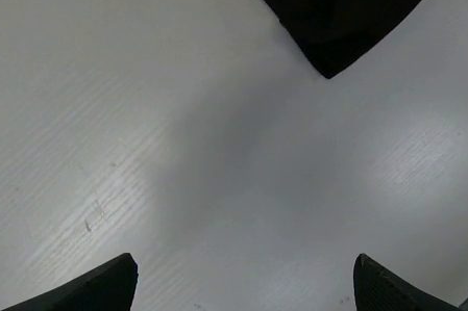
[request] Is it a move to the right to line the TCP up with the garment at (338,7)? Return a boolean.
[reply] true
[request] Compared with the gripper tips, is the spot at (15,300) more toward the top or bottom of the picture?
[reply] bottom
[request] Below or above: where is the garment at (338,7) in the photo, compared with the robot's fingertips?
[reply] above
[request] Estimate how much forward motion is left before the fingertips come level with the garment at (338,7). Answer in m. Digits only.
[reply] 0.23
